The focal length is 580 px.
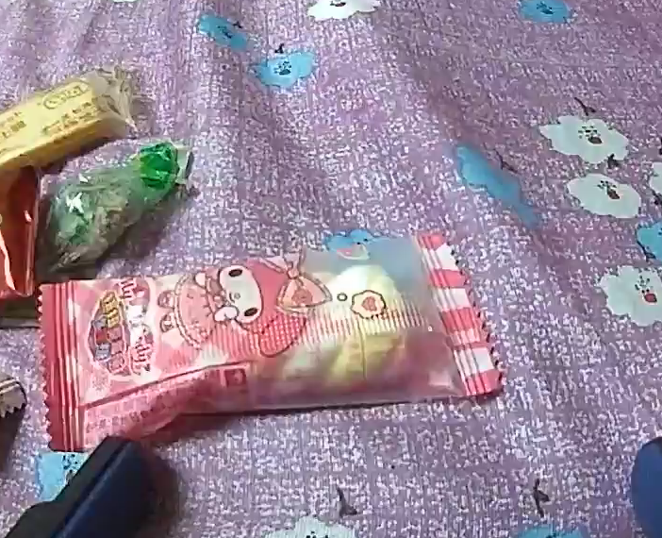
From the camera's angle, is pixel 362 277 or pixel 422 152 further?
pixel 422 152

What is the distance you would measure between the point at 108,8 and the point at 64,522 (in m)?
0.24

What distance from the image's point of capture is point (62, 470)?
115mm

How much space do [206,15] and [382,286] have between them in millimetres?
152

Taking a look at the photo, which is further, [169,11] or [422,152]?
[169,11]

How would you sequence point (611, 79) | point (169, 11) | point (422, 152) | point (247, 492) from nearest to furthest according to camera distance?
point (247, 492), point (422, 152), point (611, 79), point (169, 11)

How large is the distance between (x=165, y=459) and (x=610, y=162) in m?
0.15

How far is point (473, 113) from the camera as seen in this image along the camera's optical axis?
0.563ft

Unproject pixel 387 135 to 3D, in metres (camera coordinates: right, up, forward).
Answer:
(0.016, 0.039, 0.167)

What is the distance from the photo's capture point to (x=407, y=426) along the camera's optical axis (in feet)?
0.38

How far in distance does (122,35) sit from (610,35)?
204 millimetres

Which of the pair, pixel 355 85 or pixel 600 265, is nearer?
pixel 600 265

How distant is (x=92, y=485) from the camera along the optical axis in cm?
8.9

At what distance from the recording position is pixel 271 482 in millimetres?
111

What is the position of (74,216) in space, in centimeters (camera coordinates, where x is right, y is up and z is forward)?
(-6.9, 1.4, 14.4)

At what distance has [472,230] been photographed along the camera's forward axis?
144mm

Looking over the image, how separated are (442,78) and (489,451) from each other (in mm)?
124

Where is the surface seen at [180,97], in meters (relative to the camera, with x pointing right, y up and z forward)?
(-0.052, 0.058, 0.187)

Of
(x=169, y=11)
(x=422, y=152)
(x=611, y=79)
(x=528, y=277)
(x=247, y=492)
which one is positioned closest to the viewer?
(x=247, y=492)

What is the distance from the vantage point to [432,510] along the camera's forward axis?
0.343 ft

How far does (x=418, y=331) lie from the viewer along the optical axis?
0.12m

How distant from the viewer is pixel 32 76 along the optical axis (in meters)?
0.21

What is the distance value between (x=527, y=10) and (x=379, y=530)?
0.20 meters
